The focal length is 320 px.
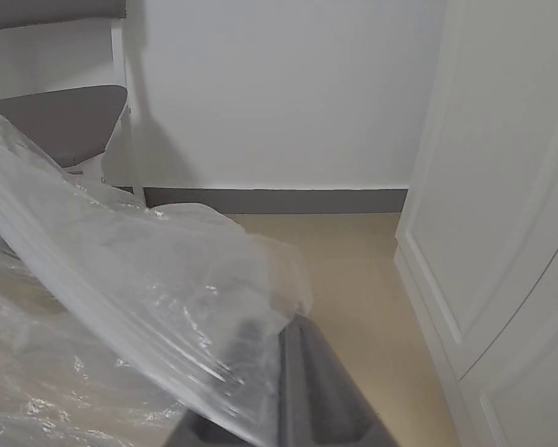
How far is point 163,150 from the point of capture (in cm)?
86.4

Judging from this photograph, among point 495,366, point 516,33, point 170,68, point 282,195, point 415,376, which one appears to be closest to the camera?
point 516,33

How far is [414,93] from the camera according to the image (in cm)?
77.5

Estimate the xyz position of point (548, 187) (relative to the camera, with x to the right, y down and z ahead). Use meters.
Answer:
(0.321, -0.028, 0.310)

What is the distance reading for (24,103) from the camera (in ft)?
1.790

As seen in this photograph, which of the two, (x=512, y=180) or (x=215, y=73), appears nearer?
(x=512, y=180)

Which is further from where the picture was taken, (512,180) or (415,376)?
(415,376)

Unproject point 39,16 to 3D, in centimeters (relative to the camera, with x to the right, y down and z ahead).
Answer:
(-54.3, -43.3, 50.3)

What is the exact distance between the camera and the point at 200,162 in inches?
35.06

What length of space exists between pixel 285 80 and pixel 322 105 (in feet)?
0.395

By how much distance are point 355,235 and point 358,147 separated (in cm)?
26.3

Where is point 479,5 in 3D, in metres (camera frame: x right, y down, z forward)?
(0.320, -0.321, 0.368)

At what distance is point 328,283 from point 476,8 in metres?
0.675

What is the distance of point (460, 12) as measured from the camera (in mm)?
419

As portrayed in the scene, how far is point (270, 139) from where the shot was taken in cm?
85.1

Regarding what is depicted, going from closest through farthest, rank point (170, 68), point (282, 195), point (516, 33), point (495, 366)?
point (516, 33)
point (495, 366)
point (170, 68)
point (282, 195)

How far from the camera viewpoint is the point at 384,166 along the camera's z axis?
91.9cm

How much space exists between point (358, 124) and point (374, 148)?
9.3 centimetres

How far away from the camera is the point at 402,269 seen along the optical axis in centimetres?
79.7

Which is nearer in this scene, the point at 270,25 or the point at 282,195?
the point at 270,25

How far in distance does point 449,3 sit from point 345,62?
1.034 feet

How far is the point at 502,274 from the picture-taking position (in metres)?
0.404

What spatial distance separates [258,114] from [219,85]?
0.128m
